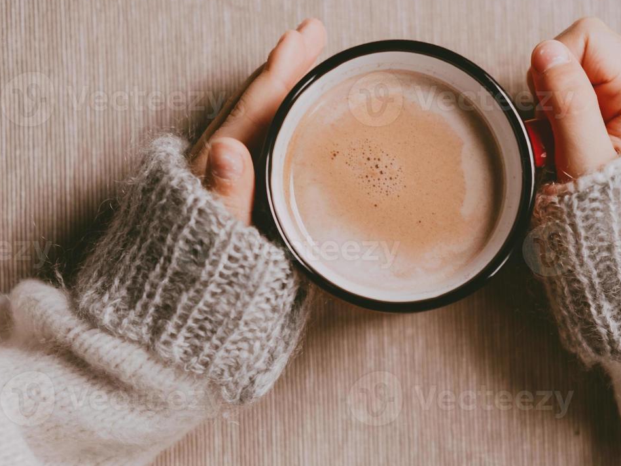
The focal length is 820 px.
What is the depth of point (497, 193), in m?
0.274
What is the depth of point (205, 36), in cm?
31.2
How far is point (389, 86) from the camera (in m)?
0.272
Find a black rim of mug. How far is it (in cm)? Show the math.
Pixel: (510, 119)
Opposite edges: (347, 50), (472, 292)
Size in pixels = √((472 − 347)² + (292 − 50)²) = 272 px
True size ≈ 8.6 cm
Depth = focal length × true size ÷ size in pixels = 820 × 8.6 ÷ 272 = 25.9 cm
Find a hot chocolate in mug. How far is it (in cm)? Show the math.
Pixel: (400, 176)
Opposite edges: (258, 176), (535, 182)
Size in pixels = √((535 − 258)² + (182 − 176)²) = 277 px
True size ≈ 9.2 cm
Depth = focal length × true size ÷ size in pixels = 820 × 9.2 ÷ 277 = 27.2 cm
